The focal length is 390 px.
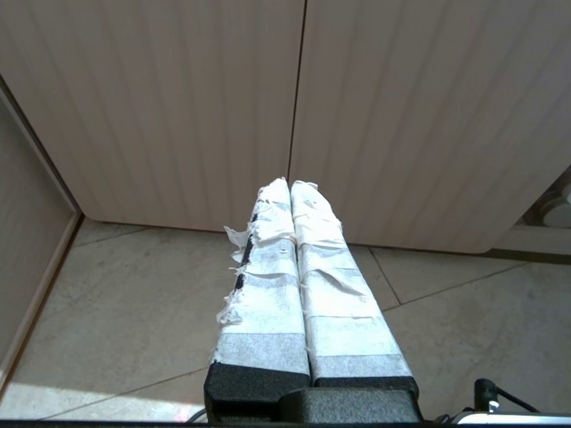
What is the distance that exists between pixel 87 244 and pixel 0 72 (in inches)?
16.30

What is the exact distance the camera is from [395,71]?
0.496 meters

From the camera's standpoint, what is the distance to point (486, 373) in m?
0.738

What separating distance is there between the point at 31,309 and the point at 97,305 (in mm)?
114

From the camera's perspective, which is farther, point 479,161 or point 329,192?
point 329,192

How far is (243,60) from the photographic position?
493 mm

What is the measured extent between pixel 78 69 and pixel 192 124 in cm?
16.6

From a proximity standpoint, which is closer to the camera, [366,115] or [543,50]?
[543,50]

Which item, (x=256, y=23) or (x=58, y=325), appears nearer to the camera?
(x=256, y=23)

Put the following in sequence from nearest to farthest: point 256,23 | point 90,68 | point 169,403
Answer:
point 256,23, point 90,68, point 169,403

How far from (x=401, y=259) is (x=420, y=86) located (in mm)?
450

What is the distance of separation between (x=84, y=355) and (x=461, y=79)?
2.437 ft

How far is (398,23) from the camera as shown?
1.468 feet

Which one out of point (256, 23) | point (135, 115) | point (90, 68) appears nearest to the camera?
point (256, 23)

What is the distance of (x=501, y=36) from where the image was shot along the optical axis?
1.494 feet

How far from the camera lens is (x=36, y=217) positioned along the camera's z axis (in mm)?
707

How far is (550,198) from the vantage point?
0.800 m

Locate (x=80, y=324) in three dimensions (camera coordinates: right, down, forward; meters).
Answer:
(-0.391, 0.211, 0.725)

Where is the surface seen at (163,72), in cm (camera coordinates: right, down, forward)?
(-16.2, -18.6, 51.2)

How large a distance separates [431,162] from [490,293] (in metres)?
0.371

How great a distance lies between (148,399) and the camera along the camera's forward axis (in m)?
0.656

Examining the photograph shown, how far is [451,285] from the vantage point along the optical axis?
0.840 metres

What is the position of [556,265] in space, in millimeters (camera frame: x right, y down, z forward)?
(575, 111, 884)
